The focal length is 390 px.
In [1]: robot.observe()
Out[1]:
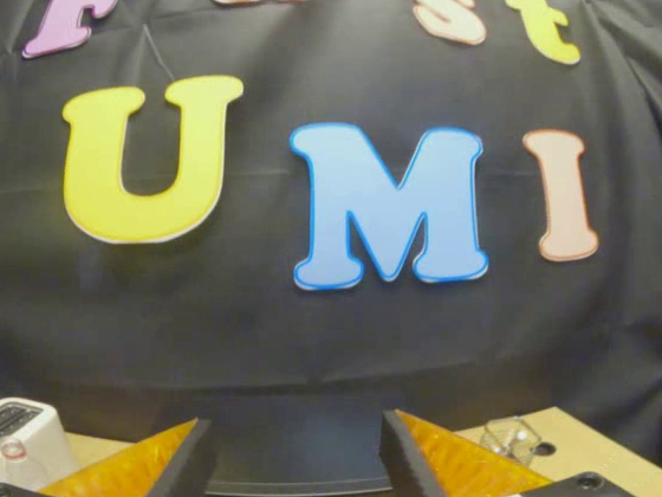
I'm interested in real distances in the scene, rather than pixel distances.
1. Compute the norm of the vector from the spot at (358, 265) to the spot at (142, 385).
46.1 centimeters
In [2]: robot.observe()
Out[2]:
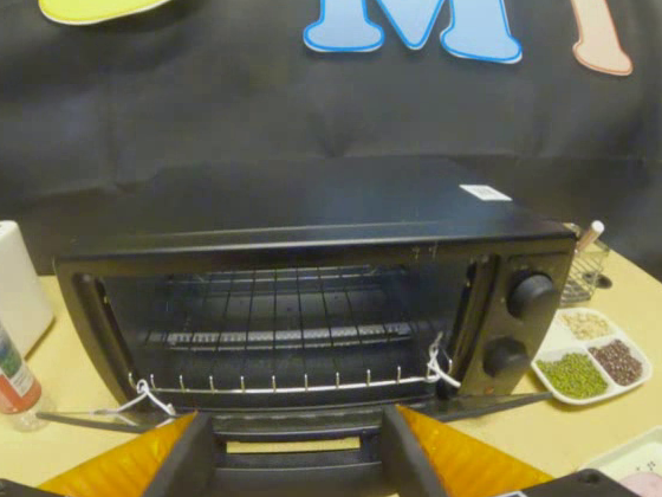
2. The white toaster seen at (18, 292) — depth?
33.0 centimeters
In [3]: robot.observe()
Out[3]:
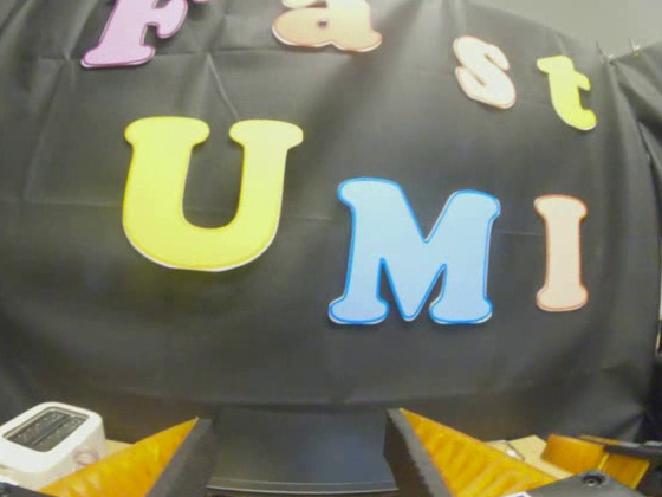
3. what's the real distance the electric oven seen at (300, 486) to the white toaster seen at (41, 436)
38.0 centimeters
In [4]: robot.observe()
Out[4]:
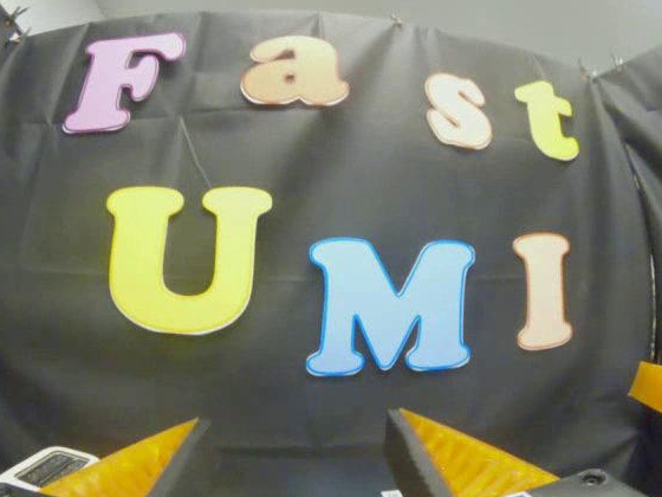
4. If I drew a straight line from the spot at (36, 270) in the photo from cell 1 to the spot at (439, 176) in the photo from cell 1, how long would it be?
76.9 centimeters
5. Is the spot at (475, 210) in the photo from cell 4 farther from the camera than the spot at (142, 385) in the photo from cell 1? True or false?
True
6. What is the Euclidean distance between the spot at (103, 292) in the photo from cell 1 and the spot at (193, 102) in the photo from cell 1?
42.1 centimeters
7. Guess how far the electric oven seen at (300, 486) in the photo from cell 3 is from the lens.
35.2 centimeters
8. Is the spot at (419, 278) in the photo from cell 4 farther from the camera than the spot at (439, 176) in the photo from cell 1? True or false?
True
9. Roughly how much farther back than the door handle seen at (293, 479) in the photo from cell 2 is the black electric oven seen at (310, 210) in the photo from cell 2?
13.6 centimeters
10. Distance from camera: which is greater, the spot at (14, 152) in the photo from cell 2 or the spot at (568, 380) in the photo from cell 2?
The spot at (14, 152) in the photo from cell 2
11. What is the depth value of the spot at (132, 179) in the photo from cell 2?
49.4 centimeters
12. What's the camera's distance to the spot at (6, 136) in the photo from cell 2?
41.2 centimeters
